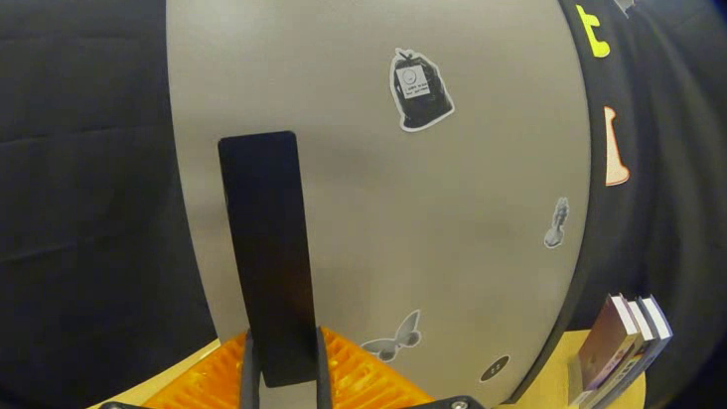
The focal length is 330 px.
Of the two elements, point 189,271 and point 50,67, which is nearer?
point 50,67

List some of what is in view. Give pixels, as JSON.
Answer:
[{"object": "yellow desk", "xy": [541, 408]}, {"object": "cabinet door", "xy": [384, 152]}]

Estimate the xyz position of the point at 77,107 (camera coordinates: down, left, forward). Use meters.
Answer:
(-0.328, 0.810, 0.634)

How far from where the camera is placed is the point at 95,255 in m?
0.70

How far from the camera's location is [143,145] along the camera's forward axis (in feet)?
2.81

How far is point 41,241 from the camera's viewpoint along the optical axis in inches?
21.42

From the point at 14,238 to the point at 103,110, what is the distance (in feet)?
1.73

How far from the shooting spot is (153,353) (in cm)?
84.5

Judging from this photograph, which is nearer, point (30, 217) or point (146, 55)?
point (30, 217)

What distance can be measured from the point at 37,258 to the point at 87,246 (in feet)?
0.57

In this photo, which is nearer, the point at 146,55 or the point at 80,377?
the point at 80,377

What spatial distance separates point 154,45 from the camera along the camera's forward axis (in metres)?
0.86

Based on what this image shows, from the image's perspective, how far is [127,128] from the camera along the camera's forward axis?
80.1 cm

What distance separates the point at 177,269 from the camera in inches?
37.80

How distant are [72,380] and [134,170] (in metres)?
0.85

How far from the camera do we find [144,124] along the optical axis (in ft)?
2.80

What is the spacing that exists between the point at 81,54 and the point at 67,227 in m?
0.63

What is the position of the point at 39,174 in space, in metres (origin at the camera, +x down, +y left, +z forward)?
(-0.087, 0.848, 0.540)
